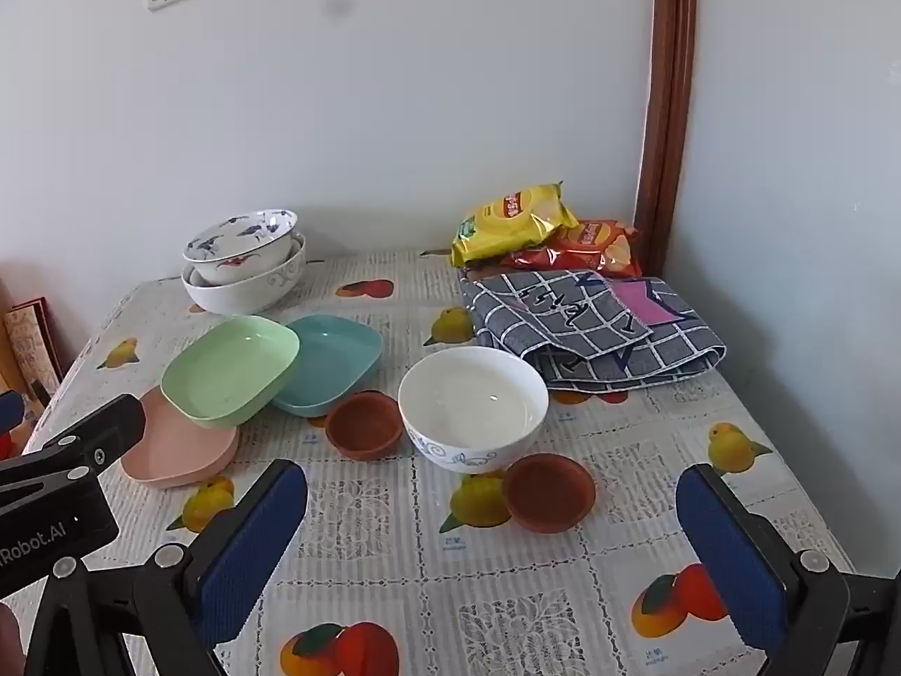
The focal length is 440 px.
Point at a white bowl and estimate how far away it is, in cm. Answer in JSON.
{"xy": [474, 405], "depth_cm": 38.5}
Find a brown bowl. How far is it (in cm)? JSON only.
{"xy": [548, 491], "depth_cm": 31.6}
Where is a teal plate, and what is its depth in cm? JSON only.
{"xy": [340, 351], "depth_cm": 46.5}
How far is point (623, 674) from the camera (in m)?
0.215
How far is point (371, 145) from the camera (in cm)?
60.7
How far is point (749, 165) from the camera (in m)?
0.498
